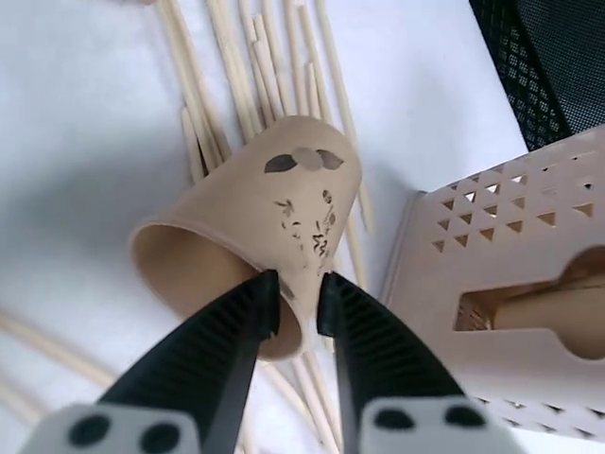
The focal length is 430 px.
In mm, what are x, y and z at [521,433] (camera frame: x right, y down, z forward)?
(167, 157, 321)

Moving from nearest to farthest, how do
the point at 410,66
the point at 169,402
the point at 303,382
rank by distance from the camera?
1. the point at 169,402
2. the point at 303,382
3. the point at 410,66

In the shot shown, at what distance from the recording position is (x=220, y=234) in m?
0.13

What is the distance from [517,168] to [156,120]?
0.18 metres

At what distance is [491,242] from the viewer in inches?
8.31

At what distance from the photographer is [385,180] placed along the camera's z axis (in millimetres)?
292

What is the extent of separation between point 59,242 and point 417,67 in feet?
0.97

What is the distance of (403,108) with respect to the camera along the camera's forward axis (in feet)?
1.06

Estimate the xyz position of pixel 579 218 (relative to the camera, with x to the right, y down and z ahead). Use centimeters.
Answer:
(11.8, -0.2, 18.2)

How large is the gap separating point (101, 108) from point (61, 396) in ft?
0.39

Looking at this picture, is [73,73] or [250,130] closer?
[73,73]

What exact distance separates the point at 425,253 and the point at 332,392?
91mm

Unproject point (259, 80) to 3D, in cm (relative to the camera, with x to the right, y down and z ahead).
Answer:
(-2.2, -8.1, 24.8)

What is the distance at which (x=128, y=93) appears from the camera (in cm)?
20.0

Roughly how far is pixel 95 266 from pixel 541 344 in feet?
0.58

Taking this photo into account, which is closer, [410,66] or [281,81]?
[281,81]

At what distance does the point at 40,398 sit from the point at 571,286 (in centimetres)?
20.6

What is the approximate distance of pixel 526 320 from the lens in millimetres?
180

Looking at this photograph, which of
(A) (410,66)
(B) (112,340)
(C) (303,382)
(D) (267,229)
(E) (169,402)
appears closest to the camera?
(E) (169,402)

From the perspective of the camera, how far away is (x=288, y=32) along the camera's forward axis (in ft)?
0.90

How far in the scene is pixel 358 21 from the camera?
320 millimetres

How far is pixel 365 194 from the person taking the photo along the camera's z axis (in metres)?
0.28

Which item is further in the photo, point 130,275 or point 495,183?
point 495,183
